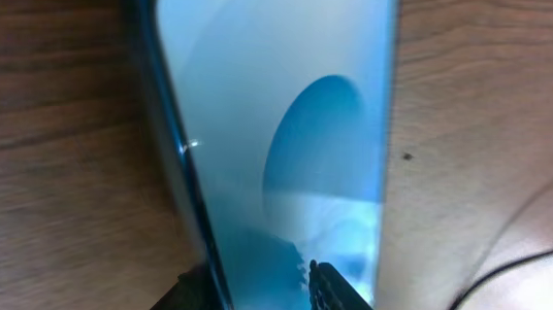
Would you say the spot at <446, 191> sits under 0.23m away from the camera? True or false?
Answer: true
Could you work out the distance between the spot at <393, 50> and the spot at <407, 73>? I need it in metres.
Answer: 0.013
depth from camera for the spot at <407, 73>
I need it in metres.
Answer: 0.121
Compute the depth of the spot at <248, 24> in camera coordinates. I need it in metres.
Answer: 0.080
How far from the camera would you say the spot at <443, 103> is? I need it in metres.
Answer: 0.139
